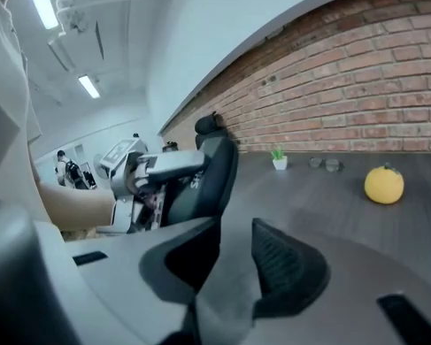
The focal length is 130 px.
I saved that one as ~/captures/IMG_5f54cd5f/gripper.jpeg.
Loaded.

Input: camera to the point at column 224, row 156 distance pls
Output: Roughly 17.2 cm
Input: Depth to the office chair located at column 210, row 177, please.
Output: Roughly 16.1 cm
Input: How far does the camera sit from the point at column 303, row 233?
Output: Roughly 23.5 cm
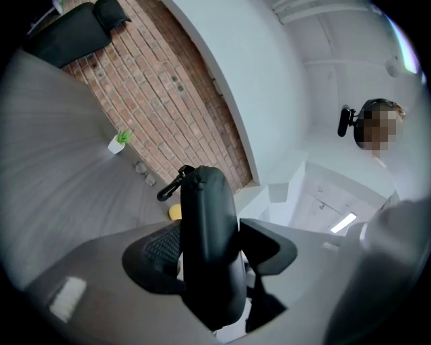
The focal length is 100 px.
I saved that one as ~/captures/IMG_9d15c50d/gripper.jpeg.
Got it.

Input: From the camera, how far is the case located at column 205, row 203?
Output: Roughly 9.5 cm
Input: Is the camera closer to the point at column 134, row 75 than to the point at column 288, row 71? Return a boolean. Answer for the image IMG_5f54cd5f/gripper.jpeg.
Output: False
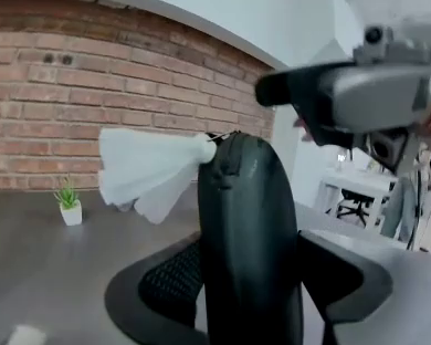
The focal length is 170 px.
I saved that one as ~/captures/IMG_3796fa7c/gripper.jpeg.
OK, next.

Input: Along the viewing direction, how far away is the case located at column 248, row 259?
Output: Roughly 9.0 cm
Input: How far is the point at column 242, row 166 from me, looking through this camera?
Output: Roughly 9.5 cm
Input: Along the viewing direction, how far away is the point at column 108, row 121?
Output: Roughly 55.8 cm
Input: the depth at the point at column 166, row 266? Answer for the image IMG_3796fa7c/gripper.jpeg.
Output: Roughly 8.2 cm
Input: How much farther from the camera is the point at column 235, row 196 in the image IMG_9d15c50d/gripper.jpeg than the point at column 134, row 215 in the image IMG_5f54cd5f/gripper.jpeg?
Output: 90.2 cm
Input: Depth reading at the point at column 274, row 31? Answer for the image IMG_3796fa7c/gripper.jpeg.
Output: Roughly 62.7 cm
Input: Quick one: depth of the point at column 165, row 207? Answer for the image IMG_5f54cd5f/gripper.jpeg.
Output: Roughly 20.4 cm
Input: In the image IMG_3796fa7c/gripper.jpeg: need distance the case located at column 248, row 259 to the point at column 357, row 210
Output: Roughly 256.5 cm
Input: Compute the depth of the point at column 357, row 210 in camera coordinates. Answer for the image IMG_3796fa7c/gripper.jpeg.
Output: Roughly 175.3 cm
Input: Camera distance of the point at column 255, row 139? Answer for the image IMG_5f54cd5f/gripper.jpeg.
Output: Roughly 90.1 cm
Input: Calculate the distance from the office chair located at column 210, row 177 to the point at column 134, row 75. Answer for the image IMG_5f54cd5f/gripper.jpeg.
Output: Roughly 439.9 cm
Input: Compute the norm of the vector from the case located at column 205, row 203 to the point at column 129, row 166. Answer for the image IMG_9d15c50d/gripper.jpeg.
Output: Roughly 44.1 cm
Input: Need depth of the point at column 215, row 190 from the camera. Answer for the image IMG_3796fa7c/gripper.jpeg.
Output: Roughly 9.8 cm
